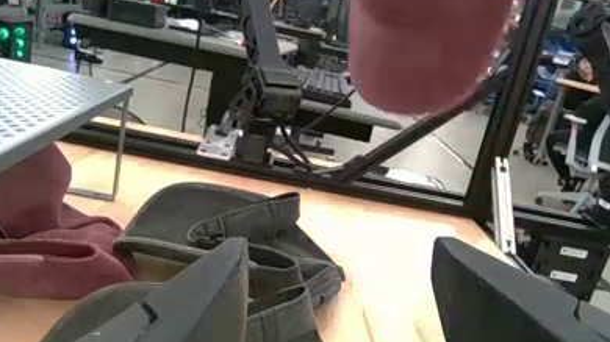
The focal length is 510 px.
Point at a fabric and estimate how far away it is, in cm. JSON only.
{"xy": [43, 245], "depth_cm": 37.6}
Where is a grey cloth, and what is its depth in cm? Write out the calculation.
Pixel: (196, 214)
Opposite edges: (141, 208), (328, 256)
Size in the image = sqrt((328 - 141)^2 + (256 - 208)^2) = 193 px
True size: about 20.0 cm
Depth = focal length * true size / size in the image = 510 * 20.0 / 193 = 52.8 cm
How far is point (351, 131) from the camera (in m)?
1.182
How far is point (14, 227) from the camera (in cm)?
43.1
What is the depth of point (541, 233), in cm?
82.8
